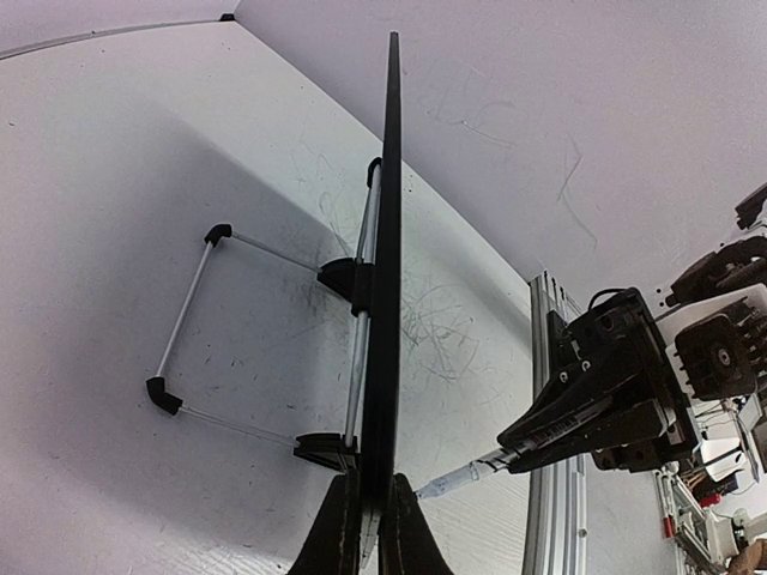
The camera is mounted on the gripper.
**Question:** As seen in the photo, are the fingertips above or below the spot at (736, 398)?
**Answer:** Below.

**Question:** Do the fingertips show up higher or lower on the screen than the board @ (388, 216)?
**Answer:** Lower.

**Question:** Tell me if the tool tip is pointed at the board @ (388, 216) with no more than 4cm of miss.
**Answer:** No

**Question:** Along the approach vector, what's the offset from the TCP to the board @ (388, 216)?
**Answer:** 1.3in.

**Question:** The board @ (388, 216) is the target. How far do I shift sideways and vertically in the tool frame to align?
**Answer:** Right: 0.1in / up: 2.3in.

